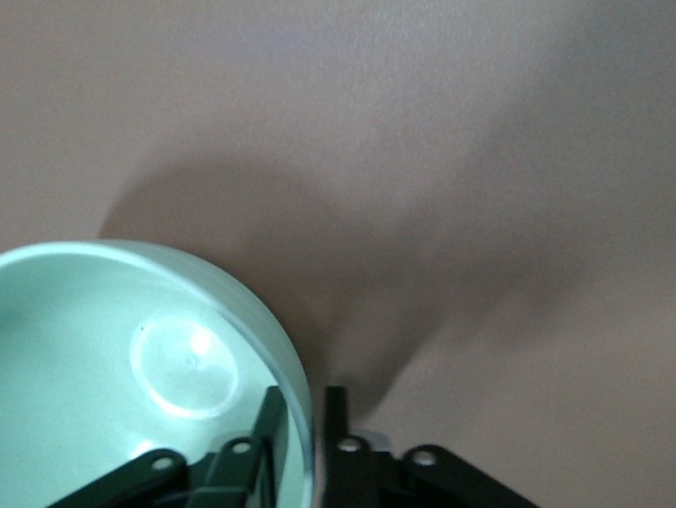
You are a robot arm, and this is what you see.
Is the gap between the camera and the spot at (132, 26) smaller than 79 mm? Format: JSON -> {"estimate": false}
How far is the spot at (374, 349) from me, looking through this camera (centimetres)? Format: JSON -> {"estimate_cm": 17.3}
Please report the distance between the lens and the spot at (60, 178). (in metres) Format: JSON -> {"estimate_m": 0.178}
